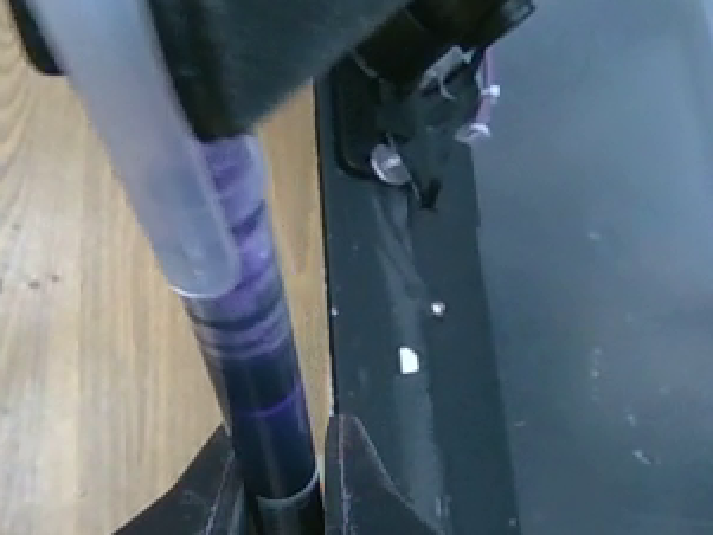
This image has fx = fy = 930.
measured depth of point (119, 124):
68 mm
point (418, 363) range from camera:
548 mm
point (576, 278) distance from lens:
675 mm
point (373, 313) depth (from camera):
543 mm
